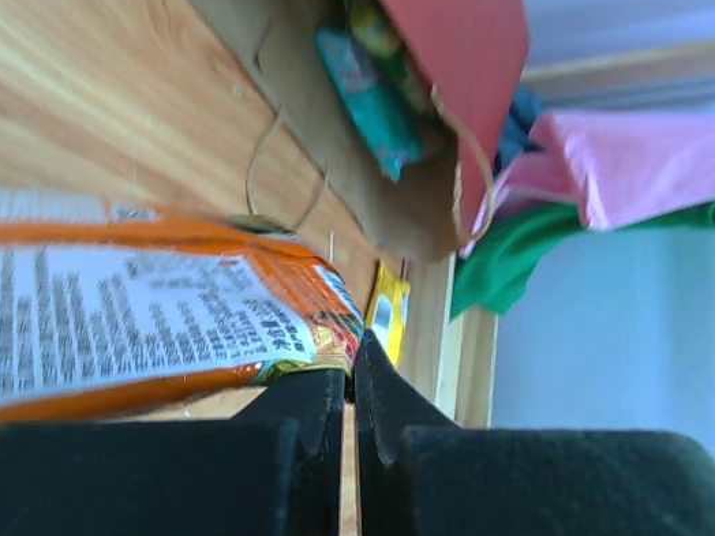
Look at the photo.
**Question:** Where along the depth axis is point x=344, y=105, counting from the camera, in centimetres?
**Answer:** 46.8

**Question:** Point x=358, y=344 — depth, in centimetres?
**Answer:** 12.6

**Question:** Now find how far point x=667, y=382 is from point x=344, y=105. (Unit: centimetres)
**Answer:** 53.3

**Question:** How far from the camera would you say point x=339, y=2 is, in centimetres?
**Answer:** 45.1

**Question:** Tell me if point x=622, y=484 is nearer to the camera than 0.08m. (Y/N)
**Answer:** Y

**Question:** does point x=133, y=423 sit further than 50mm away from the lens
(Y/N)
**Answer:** N

